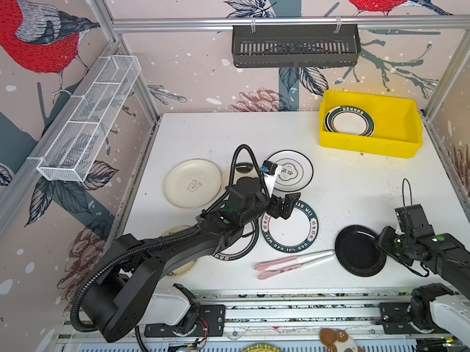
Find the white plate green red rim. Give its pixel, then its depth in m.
(349, 120), 1.206 m
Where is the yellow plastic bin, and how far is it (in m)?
(398, 132), 1.175 m
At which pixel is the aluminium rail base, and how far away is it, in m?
(296, 321), 0.754 m
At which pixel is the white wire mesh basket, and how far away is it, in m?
(85, 120), 0.790 m
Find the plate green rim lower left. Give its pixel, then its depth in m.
(239, 247), 0.861 m
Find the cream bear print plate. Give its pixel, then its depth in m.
(192, 183), 1.022 m
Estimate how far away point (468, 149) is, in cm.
102.2
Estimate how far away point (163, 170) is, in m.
1.061
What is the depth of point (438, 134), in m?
1.227
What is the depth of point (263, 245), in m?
0.876
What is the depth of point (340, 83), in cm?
119.4
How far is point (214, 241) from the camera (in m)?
0.592
